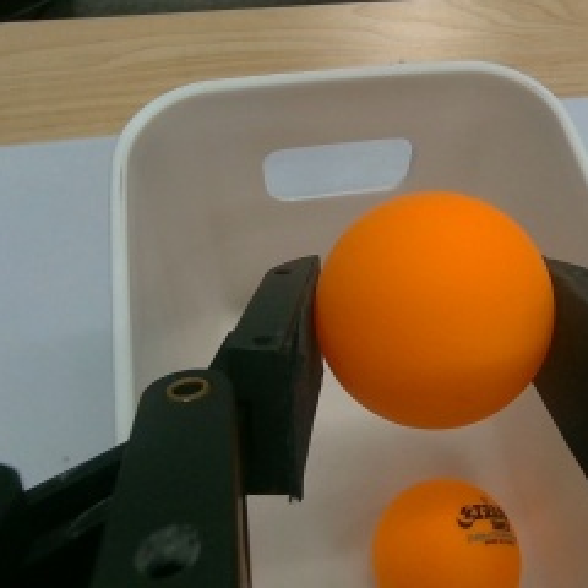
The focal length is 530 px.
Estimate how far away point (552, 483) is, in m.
0.155
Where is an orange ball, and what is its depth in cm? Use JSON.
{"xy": [434, 285], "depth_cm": 8.3}
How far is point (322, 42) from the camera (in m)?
0.292
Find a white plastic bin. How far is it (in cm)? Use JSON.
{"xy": [427, 126], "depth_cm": 13.9}
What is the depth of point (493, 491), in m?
0.174
